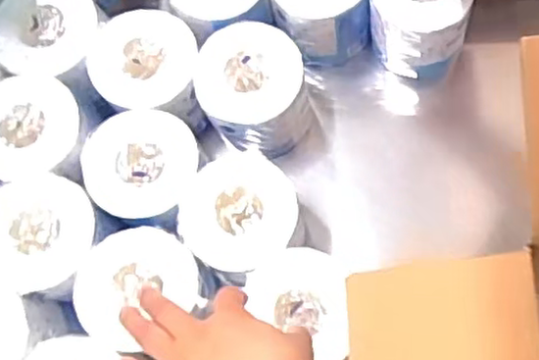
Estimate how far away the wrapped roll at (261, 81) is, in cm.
66.2
